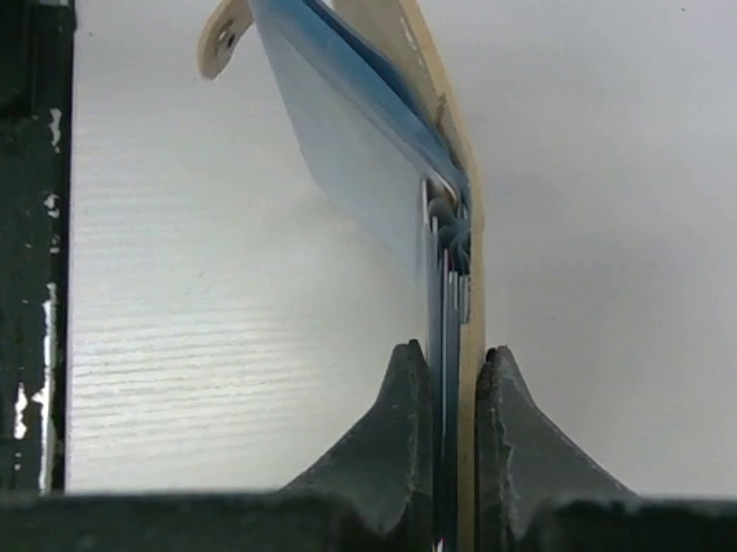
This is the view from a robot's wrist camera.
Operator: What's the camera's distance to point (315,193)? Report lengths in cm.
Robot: Estimated at 28.2 cm.
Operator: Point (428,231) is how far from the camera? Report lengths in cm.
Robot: It's roughly 13.5 cm from the lens.
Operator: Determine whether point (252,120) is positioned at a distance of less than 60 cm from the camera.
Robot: yep
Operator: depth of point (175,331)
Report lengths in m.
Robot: 0.258 m, roughly.
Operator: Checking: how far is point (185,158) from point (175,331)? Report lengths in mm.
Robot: 68 mm
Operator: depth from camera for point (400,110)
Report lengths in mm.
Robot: Roughly 137 mm.
